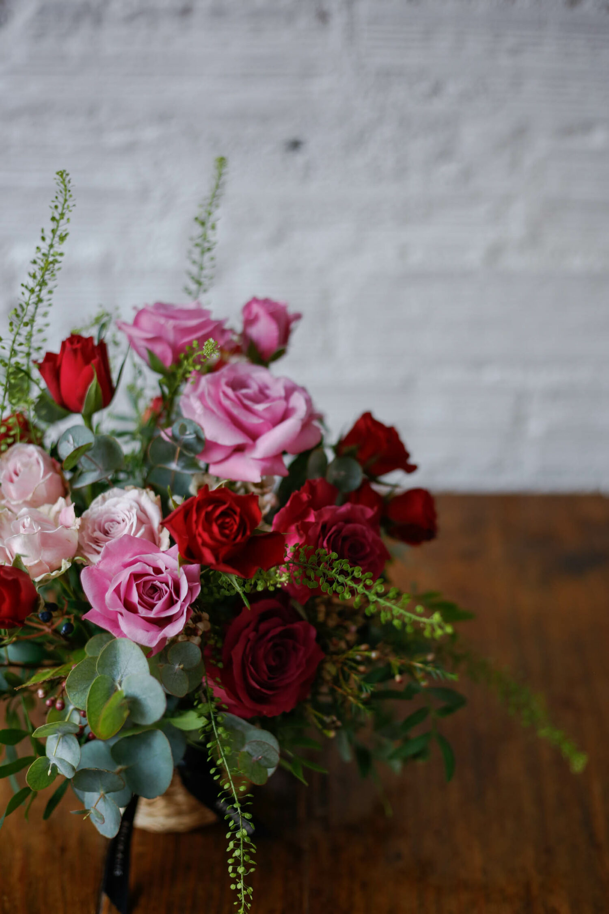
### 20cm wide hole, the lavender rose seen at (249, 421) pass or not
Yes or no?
Yes

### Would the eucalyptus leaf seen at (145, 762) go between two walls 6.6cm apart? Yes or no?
Yes

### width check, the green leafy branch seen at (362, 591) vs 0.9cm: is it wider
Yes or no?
Yes

